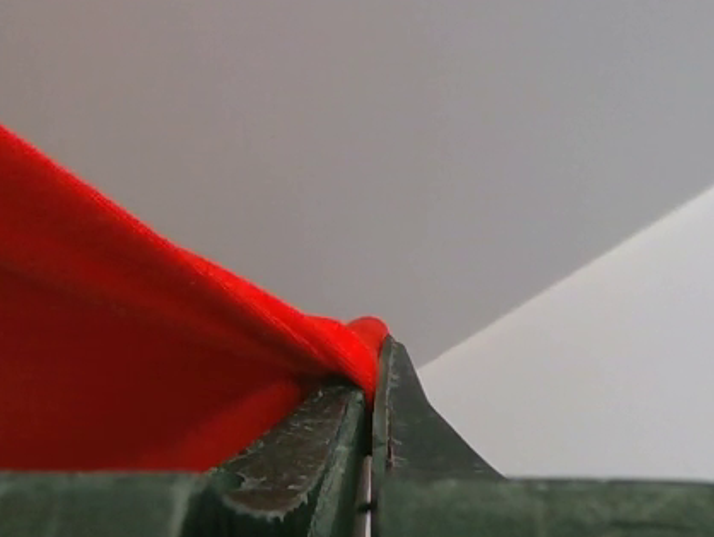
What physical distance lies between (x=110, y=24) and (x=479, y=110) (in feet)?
0.939

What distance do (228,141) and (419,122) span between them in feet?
0.517

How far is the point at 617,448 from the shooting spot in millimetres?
494

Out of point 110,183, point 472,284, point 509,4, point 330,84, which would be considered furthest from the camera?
point 472,284

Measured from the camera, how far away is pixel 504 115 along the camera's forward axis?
53.7 cm

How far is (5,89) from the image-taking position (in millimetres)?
540

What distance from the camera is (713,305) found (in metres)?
0.511

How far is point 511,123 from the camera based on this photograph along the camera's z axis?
0.541 m

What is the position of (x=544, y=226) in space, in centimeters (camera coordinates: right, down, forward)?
(16.9, -3.8, 59.8)

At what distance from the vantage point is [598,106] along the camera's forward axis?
532 mm

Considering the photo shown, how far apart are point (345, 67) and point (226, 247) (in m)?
0.204

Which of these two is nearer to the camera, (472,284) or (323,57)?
(323,57)

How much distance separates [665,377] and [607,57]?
252mm

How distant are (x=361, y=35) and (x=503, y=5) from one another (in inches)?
4.20

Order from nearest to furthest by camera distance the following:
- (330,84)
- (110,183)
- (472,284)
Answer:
(330,84) < (110,183) < (472,284)

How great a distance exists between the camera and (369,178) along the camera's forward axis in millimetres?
575

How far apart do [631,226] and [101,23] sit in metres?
0.470

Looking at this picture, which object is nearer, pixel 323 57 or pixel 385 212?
pixel 323 57

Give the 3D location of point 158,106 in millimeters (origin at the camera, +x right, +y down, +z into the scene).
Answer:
(-157, -128, 543)

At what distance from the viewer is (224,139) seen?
0.558m

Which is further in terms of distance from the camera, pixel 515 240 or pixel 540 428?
pixel 515 240

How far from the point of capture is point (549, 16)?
0.491m

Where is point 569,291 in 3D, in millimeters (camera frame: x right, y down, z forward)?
(201, 22, 624)
